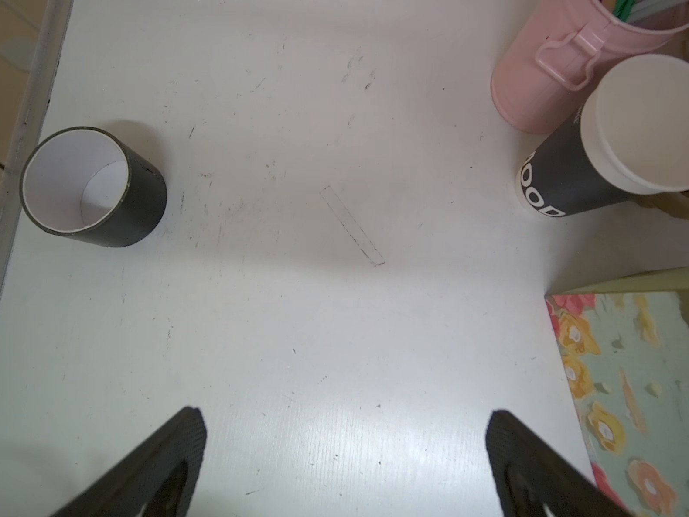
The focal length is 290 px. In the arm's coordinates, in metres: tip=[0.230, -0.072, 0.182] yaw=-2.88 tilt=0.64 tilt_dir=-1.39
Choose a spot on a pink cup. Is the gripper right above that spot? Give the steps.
Pink cup: pixel (572, 40)
Spot straight below the gripper: (331, 357)
Error right in the image ≈ 0.173 m
Error up in the image ≈ 0.219 m
Image right, in the arm's axes = (cos(yaw), sin(yaw)) = (cos(-2.88), sin(-2.88)) = (-0.966, -0.259)
Image up, in the arm's axes = (-sin(yaw), cos(yaw)) = (0.259, -0.966)
Move = error right · image right + error up · image up = 0.173 · (-0.966, -0.259) + 0.219 · (0.259, -0.966) = (-0.110, -0.256) m
Goal = tip + move = (0.230, -0.072) + (-0.110, -0.256) = (0.120, -0.328) m
Length of the move = √((-0.110)² + (-0.256)²) = 0.279 m
Lined up (within 0.02 m)? 0.279 ≥ 0.02, so no
